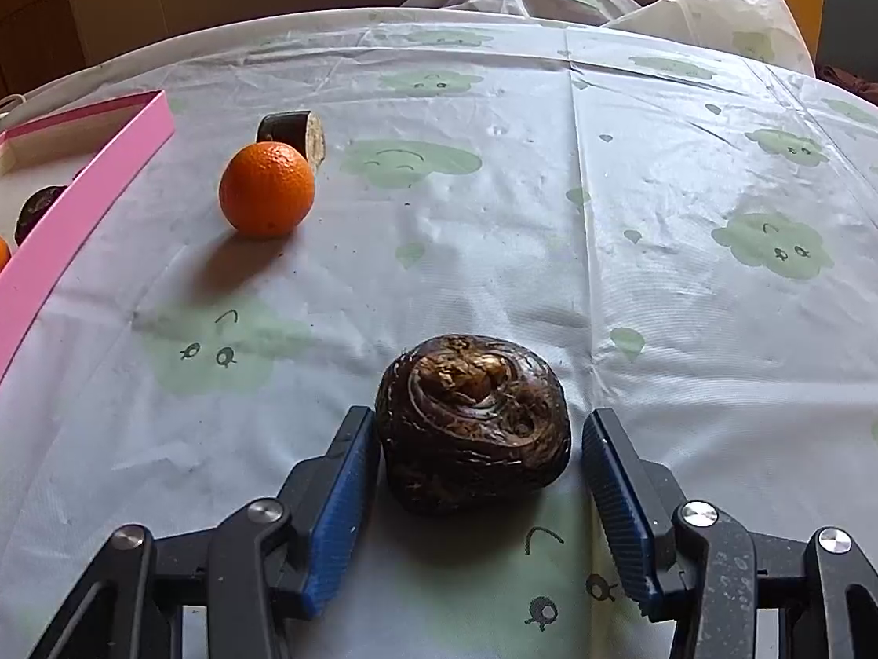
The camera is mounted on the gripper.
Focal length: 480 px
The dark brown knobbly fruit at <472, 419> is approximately 4.3 centimetres in width.
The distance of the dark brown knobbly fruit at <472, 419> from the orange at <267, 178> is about 12.0 centimetres.
